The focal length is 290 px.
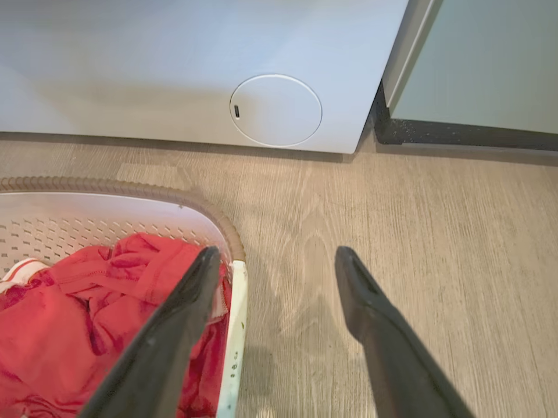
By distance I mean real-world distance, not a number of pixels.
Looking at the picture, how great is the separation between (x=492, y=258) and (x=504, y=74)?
0.221 meters

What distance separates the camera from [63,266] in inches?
11.05

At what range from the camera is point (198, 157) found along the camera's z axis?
17.08 inches

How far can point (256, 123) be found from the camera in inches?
14.20

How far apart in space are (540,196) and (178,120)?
1.727ft

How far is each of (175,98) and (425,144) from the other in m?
0.373

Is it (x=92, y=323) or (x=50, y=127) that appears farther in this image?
(x=50, y=127)

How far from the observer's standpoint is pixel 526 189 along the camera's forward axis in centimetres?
41.9

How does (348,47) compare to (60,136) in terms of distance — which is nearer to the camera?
(348,47)

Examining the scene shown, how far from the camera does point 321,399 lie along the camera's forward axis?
0.294 meters

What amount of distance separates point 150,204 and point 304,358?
227 millimetres

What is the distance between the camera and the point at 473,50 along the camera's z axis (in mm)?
271

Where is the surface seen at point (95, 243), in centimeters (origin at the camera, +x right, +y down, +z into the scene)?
(-19.0, 3.6, 29.0)

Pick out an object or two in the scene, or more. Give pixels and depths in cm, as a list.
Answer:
- round cover (276, 110): 33.9 cm
- pale green wall panel (530, 64): 27.8 cm

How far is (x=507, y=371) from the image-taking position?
0.304 meters

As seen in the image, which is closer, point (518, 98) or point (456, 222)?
point (518, 98)

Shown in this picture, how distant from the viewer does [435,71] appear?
0.962 feet

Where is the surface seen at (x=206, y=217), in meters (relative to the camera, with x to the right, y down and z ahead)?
(-0.060, 0.007, 0.233)
